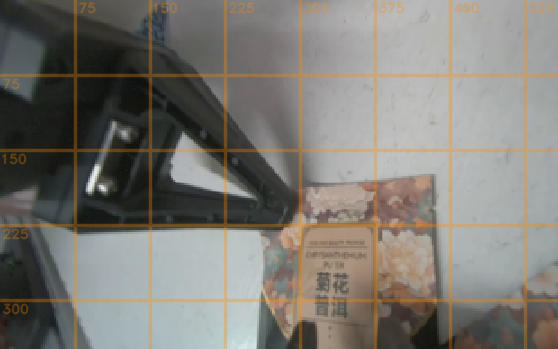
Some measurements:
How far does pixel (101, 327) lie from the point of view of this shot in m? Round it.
Depth: 0.24 m.
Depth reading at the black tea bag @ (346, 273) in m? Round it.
0.11 m, roughly.
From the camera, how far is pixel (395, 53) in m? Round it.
0.12 m from the camera.
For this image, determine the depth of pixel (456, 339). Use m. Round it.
Its depth is about 0.08 m.
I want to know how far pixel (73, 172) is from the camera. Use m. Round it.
It's about 0.11 m away.
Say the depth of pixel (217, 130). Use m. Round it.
Somewhere near 0.11 m.
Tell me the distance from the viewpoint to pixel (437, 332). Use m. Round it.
About 0.09 m.
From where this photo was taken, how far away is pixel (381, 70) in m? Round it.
Close to 0.12 m.
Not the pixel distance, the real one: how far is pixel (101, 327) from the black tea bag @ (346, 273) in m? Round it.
~0.20 m
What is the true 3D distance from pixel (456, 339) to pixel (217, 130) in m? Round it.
roughly 0.10 m
